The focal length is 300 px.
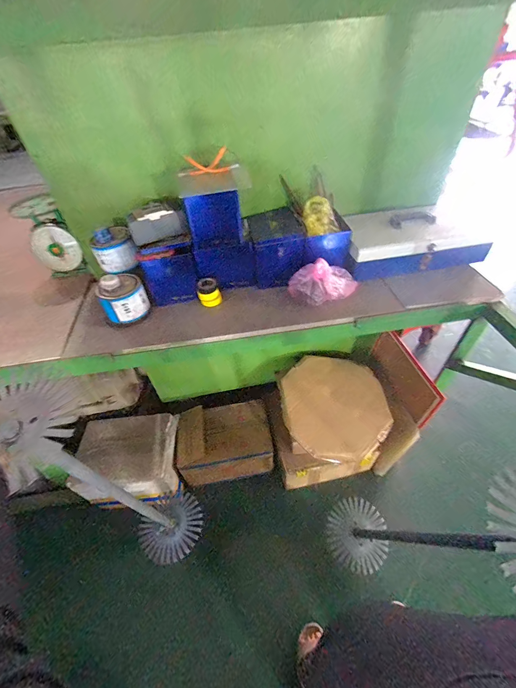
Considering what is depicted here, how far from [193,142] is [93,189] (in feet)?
0.925

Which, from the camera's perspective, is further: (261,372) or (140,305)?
(261,372)

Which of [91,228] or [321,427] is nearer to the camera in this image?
[91,228]

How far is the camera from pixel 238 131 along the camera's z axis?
722 millimetres

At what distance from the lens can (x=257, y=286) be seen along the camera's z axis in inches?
32.82

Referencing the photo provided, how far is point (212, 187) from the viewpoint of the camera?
684 mm

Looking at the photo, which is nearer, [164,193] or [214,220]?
[214,220]

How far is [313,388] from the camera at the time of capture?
47.33 inches

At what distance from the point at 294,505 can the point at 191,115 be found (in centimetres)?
118.3

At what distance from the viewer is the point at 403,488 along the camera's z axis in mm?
1489

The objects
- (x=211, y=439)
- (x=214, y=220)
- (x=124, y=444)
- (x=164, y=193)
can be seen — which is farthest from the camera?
(x=211, y=439)

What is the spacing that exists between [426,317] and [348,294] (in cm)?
21.2

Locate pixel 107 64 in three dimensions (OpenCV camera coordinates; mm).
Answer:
(-307, -570, 612)

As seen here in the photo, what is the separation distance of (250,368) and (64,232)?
0.832 m

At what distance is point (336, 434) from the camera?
112.8 cm

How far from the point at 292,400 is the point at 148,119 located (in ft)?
3.131

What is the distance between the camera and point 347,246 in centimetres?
78.1

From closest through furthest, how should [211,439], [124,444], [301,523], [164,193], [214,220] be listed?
[214,220], [164,193], [301,523], [124,444], [211,439]

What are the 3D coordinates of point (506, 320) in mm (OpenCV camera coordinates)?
(610, -57, 737)

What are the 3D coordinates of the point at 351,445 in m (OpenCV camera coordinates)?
(0.346, 0.374, 1.113)

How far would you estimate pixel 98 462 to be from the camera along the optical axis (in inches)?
47.37

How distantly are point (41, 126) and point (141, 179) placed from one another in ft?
0.711

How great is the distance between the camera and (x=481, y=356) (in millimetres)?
873
